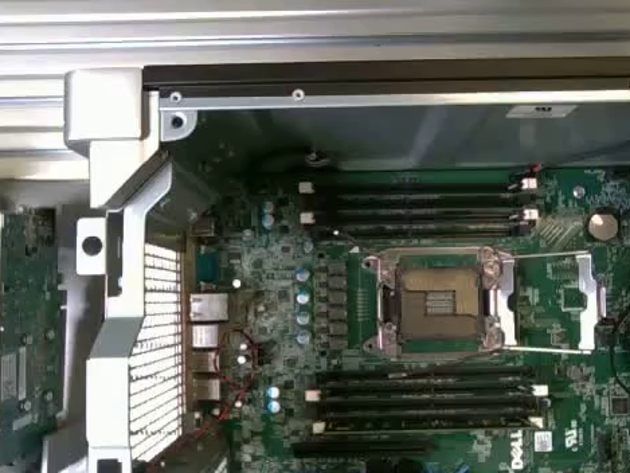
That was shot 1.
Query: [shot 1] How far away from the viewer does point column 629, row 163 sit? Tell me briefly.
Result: Approximately 34.5 cm.
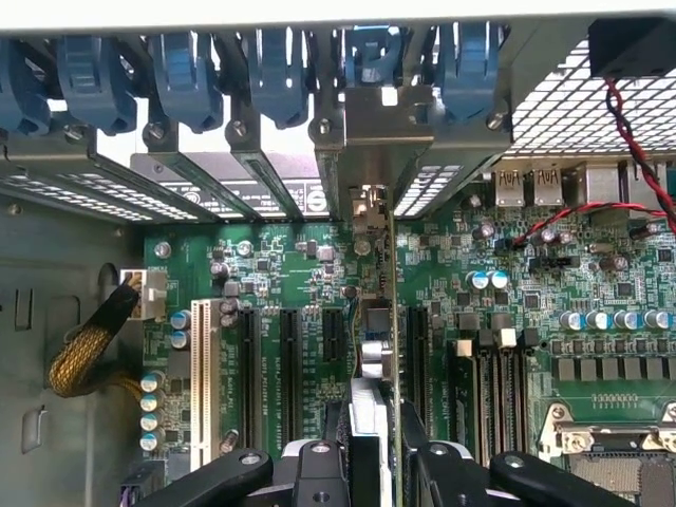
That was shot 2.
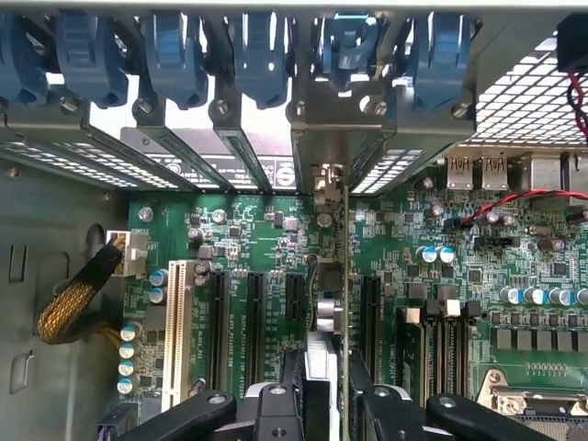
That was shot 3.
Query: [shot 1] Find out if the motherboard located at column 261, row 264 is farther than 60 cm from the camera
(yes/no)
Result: no
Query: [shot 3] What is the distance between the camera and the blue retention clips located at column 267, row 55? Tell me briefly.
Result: It's about 7.9 cm away.
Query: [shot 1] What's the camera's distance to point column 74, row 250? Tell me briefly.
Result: It's roughly 38.8 cm from the lens.
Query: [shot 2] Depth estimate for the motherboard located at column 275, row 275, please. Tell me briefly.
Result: The camera is 20.8 cm from the motherboard located at column 275, row 275.
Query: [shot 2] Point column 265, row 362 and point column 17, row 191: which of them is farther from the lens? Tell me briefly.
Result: That's point column 265, row 362.
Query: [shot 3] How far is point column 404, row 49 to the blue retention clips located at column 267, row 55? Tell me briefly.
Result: Estimated: 3.3 cm.
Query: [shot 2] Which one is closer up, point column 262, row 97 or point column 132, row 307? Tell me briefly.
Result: That's point column 262, row 97.
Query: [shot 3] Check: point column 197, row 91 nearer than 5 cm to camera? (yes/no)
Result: no
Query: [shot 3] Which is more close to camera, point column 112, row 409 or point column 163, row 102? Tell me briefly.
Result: Point column 163, row 102 sits closer.
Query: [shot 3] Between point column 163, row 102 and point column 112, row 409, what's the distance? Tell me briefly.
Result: Around 17.7 cm.
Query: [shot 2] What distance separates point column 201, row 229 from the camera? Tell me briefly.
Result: About 21.1 cm from the camera.
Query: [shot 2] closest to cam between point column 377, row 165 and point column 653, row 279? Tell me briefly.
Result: point column 377, row 165
